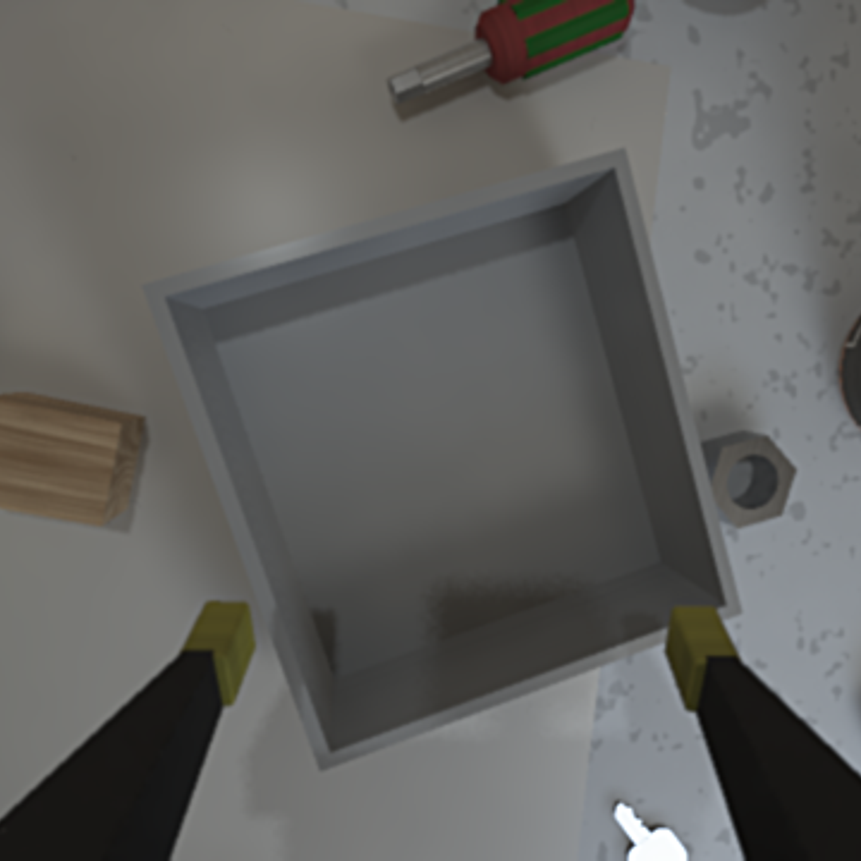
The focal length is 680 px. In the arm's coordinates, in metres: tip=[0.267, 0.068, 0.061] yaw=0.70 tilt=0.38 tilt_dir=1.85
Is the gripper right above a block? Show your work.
Block: pixel (53, 458)
Going straight down, the gripper lands at: (413, 509)
Error right in the image ≈ -0.113 m
Error up in the image ≈ 0.024 m
Image right, in the arm's axes = (cos(yaw), sin(yaw)) = (cos(0.70), sin(0.70)) = (0.765, 0.644)
Image up, in the arm's axes = (-sin(yaw), cos(yaw)) = (-0.644, 0.765)
Move = error right * image right + error up * image up = -0.113 * (0.765, 0.644) + 0.024 * (-0.644, 0.765) = (-0.102, -0.054) m
New position = tip + move = (0.267, 0.068) + (-0.102, -0.054) = (0.165, 0.014) m
Distance to move = sqrt((-0.102)^2 + (-0.054)^2) = 0.115 m
Lined up (within 0.02 m)? 0.115 >= 0.02, so no
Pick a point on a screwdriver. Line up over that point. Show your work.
Screwdriver: pixel (520, 41)
Going straight down, the gripper lands at: (413, 509)
Error right in the image ≈ 0.033 m
Error up in the image ≈ 0.158 m
Image right, in the arm's axes = (cos(yaw), sin(yaw)) = (cos(0.70), sin(0.70)) = (0.765, 0.644)
Image up, in the arm's axes = (-sin(yaw), cos(yaw)) = (-0.644, 0.765)
Move = error right * image right + error up * image up = 0.033 * (0.765, 0.644) + 0.158 * (-0.644, 0.765) = (-0.077, 0.142) m
New position = tip + move = (0.267, 0.068) + (-0.077, 0.142) = (0.190, 0.210) m
Distance to move = sqrt((-0.077)^2 + 0.142^2) = 0.162 m
Lined up already (within 0.02 m)? 0.162 >= 0.02, so no
